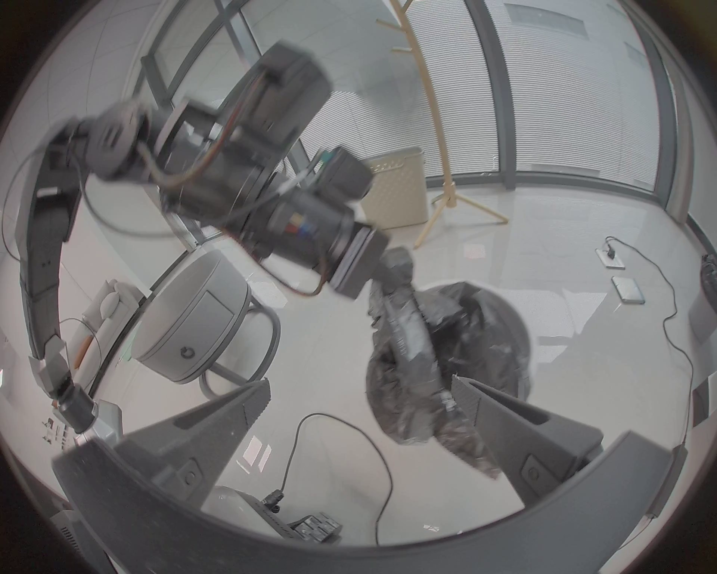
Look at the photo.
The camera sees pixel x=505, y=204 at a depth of 0.84 metres.
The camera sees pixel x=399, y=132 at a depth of 1.06 metres.
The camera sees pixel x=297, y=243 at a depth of 0.12 metres.
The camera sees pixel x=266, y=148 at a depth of 0.09 metres.
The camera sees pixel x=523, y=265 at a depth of 0.56 metres.
